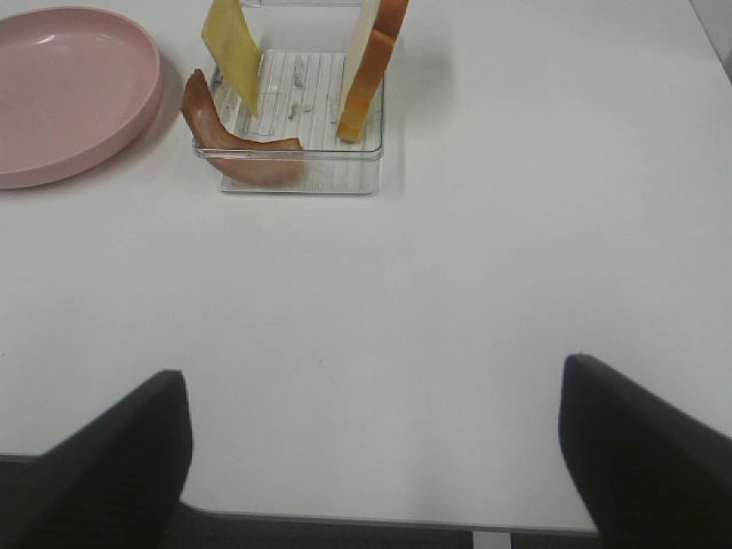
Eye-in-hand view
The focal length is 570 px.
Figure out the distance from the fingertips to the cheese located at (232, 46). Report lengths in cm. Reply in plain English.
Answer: Distance from the fingertips to the cheese located at (232, 46): 41.0 centimetres.
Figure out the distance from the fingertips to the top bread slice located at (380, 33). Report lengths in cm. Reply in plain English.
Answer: Distance from the fingertips to the top bread slice located at (380, 33): 31.4 centimetres.
